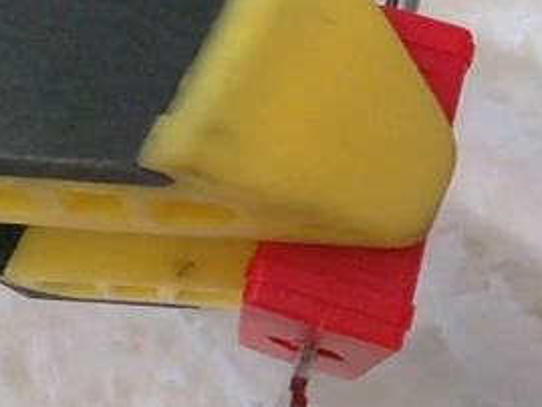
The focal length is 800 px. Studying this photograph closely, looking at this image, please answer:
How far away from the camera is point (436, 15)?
1.110 ft

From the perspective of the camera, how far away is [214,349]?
1.082ft

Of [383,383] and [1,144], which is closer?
[1,144]

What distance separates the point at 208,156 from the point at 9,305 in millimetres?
339

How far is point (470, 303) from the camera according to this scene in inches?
11.44

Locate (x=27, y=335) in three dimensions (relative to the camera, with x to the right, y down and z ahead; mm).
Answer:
(-118, 64, 377)

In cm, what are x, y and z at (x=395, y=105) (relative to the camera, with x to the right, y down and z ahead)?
(1.4, -1.1, 9.2)

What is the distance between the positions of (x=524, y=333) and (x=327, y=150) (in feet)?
0.70

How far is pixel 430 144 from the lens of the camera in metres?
0.10

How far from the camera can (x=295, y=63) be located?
84mm

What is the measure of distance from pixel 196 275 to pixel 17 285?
0.108 feet

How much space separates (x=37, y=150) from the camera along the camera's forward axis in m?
0.08

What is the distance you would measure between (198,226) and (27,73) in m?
0.03

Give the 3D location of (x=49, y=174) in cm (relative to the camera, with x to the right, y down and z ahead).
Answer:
(-2.3, -0.3, 8.0)

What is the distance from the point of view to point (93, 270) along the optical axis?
0.432 feet

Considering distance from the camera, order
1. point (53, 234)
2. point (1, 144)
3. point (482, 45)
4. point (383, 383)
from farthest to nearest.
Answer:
point (482, 45)
point (383, 383)
point (53, 234)
point (1, 144)

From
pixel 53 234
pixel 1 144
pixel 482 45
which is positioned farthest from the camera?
pixel 482 45

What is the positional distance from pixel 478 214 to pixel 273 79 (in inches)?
9.11

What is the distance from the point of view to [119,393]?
342 millimetres

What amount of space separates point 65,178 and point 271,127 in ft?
0.07

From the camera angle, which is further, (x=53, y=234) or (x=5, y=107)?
(x=53, y=234)

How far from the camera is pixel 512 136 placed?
305 mm

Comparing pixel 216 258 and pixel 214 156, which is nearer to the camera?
pixel 214 156
